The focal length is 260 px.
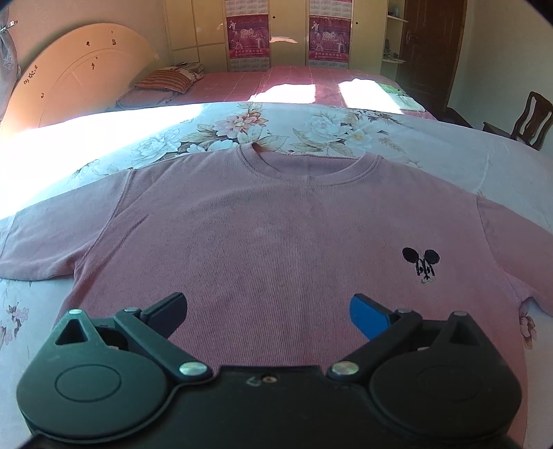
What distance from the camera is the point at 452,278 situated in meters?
0.214

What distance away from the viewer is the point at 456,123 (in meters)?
2.293

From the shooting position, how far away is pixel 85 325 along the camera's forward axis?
0.071m

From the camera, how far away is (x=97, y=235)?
0.271m

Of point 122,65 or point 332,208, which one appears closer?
point 332,208

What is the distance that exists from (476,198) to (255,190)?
31.7 centimetres

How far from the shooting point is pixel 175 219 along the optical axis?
28.0 cm

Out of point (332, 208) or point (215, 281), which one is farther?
point (332, 208)

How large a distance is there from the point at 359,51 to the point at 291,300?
2.608 meters

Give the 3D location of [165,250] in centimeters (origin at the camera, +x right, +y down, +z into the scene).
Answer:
(-11.0, 1.7, 25.2)

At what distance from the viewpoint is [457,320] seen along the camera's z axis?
3.00 inches

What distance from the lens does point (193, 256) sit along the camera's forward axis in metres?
0.247

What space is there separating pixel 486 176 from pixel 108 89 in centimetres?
189.0

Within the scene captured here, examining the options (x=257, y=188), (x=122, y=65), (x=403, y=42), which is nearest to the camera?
(x=257, y=188)

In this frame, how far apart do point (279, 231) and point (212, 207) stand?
3.28 inches

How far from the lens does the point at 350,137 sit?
0.396m

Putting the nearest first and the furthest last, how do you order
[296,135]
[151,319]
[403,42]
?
[151,319], [296,135], [403,42]

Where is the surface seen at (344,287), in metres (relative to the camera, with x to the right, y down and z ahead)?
(0.066, 0.047, 0.220)

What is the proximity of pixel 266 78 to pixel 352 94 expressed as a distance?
0.617 meters

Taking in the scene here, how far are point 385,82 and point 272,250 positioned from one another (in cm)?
183.8

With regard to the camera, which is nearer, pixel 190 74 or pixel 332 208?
pixel 332 208

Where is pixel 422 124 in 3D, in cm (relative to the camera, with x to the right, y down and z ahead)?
(31.9, -23.1, 43.8)

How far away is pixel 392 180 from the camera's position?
0.310 metres
